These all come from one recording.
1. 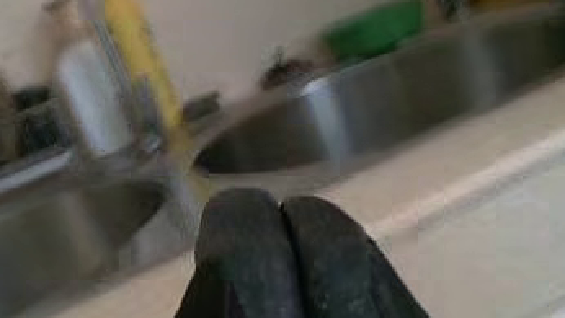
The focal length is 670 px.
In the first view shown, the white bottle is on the left.
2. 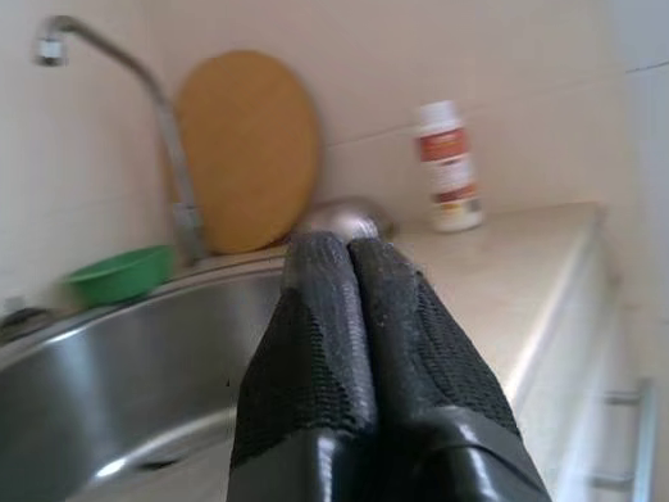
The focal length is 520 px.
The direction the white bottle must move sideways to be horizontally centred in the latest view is left.
